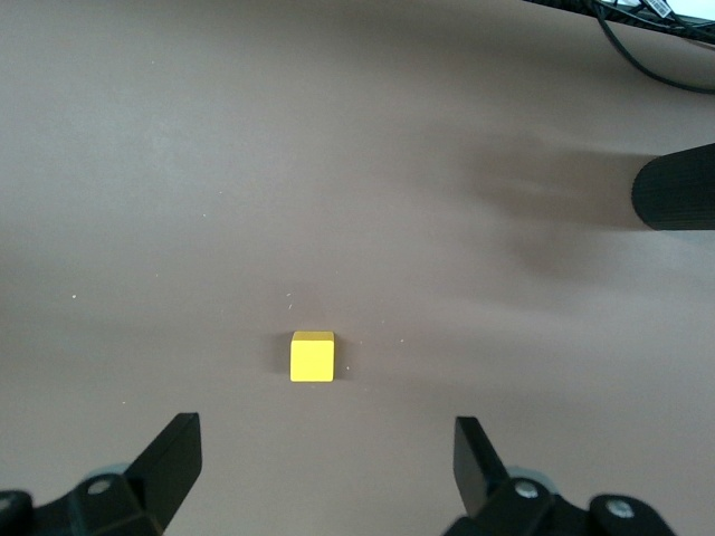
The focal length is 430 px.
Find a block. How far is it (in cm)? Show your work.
Position in the image: (313, 356)
Endpoints: (289, 356), (334, 356)
Size in the image = 334 - 289 = 45 px
Real size: about 5.1 cm
Depth = focal length * real size / size in the image = 430 * 5.1 / 45 = 48.7 cm
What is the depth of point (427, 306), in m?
0.551
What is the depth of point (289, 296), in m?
0.543
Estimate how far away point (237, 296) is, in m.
0.540
